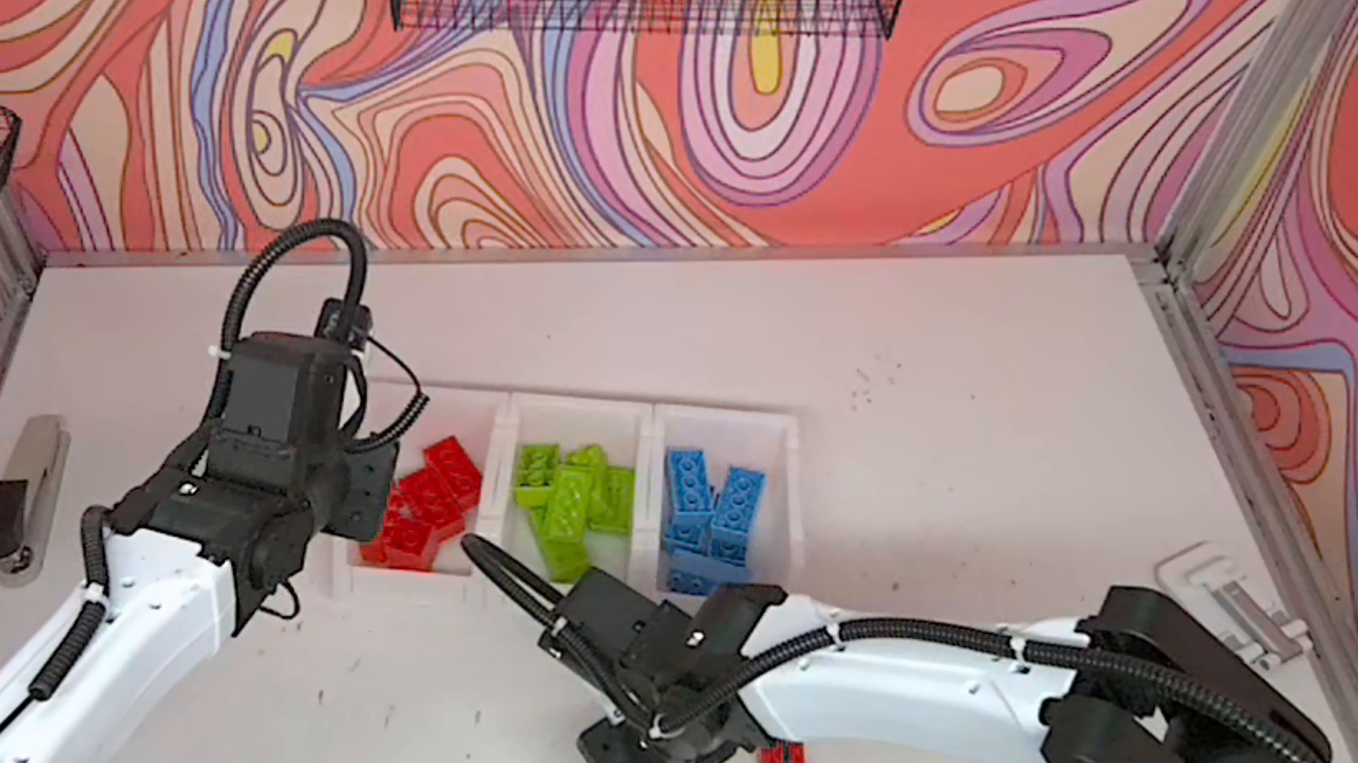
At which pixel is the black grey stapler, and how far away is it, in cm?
(22, 501), 99.7 cm
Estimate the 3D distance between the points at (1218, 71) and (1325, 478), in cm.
38.4
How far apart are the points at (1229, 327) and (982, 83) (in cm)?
36.5
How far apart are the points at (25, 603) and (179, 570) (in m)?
0.517
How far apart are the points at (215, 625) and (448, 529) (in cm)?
43.0
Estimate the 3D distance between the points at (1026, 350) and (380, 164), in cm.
66.1
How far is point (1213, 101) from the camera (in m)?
1.163
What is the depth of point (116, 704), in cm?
51.3
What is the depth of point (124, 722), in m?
0.524
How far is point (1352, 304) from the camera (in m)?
1.027
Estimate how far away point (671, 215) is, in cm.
126.5
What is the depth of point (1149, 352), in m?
1.187
